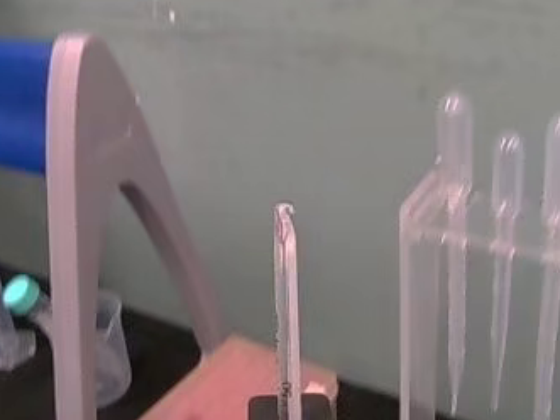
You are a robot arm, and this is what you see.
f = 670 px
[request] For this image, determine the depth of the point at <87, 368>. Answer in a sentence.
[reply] In camera coordinates, the point at <87, 368> has a depth of 14 inches.
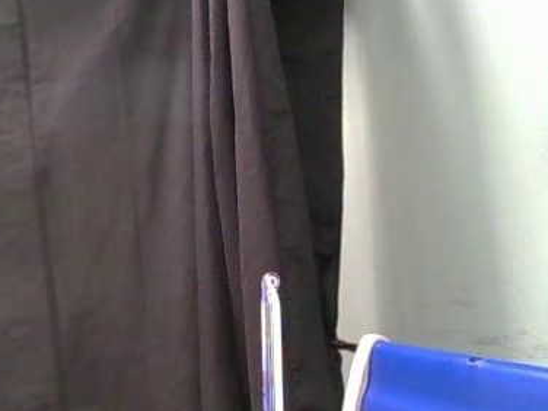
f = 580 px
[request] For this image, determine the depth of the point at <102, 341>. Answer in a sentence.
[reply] In camera coordinates, the point at <102, 341> has a depth of 45 inches.
